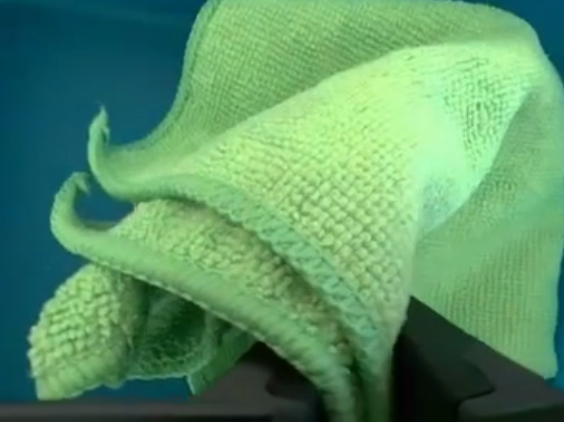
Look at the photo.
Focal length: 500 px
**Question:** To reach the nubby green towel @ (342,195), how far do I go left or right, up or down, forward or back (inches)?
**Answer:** 0.1 inches to the left, 1.2 inches up and 0.7 inches back.

